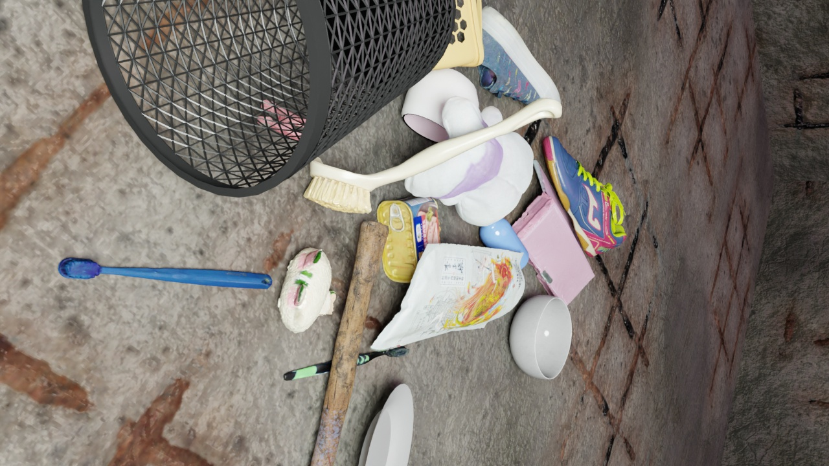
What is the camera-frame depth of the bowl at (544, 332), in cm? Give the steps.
Edge pixels: (540, 294), (540, 379)
True size across the view ≈ 13.7 cm
Size in pixels = 379 - 294 = 85 px
Focal length ≈ 590 px
Distance from the camera = focal length · true size / size in pixels = 590 · 13.7 / 85 = 95.1 cm
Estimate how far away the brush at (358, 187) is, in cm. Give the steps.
Edge pixels: (309, 184), (561, 116)
True size across the view ≈ 26.1 cm
Size in pixels = √((561 - 309)² + (184 - 116)²) = 261 px
Distance from the camera = focal length · true size / size in pixels = 590 · 26.1 / 261 = 59.0 cm
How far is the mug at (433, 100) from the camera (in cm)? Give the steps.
Edge pixels: (465, 76), (412, 130)
True size across the view ≈ 9.4 cm
Size in pixels = √((465 - 412)² + (130 - 76)²) = 76 px
Distance from the camera = focal length · true size / size in pixels = 590 · 9.4 / 76 = 73.0 cm
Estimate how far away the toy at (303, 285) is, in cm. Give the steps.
Edge pixels: (305, 248), (305, 331)
True size across the view ≈ 8.4 cm
Size in pixels = 331 - 248 = 83 px
Distance from the camera = focal length · true size / size in pixels = 590 · 8.4 / 83 = 59.7 cm
